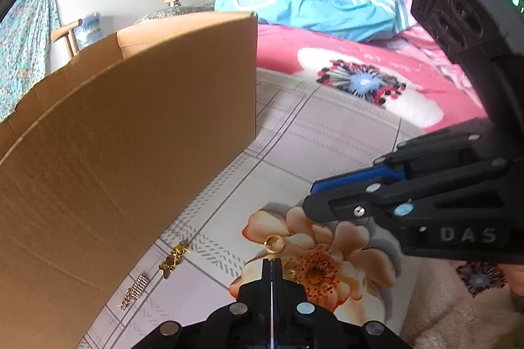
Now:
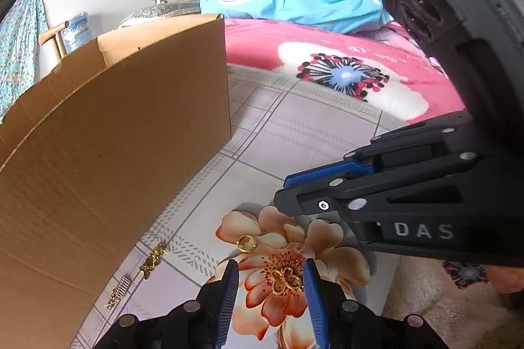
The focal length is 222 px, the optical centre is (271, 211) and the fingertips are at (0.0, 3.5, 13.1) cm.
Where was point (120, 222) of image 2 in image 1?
[142, 217]
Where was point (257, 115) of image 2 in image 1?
[281, 117]
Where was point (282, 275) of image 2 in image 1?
[310, 276]
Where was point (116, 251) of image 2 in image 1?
[134, 249]
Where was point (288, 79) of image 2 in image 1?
[309, 83]
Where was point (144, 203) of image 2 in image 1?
[167, 198]
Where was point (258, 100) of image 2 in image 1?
[282, 102]
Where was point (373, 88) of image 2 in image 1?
[391, 95]
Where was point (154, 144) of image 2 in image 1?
[183, 136]
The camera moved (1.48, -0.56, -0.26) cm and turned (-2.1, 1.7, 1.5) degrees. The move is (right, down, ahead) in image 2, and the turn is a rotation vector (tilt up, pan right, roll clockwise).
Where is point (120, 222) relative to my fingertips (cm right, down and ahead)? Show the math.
In image 1: (142, 217)
Lens distortion: too large to triangulate
Estimated depth: about 11.5 cm
Right of the camera: about -9.5 cm
Down from the camera: about 0.7 cm
Offset = (right, down, depth) - fingertips = (-9.5, 0.7, 11.5) - (0.0, 3.5, 13.1) = (-9.5, -2.8, -1.6) cm
Between the fingers? no
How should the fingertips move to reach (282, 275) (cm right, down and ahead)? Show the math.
In image 1: (310, 276)
Lens distortion: too large to triangulate
Estimated depth: about 13.6 cm
Right of the camera: about 0.7 cm
Down from the camera: about 4.1 cm
Offset = (right, down, depth) - fingertips = (0.7, 4.1, 13.6) - (0.0, 3.5, 13.1) = (0.7, 0.6, 0.5) cm
Between the fingers? yes
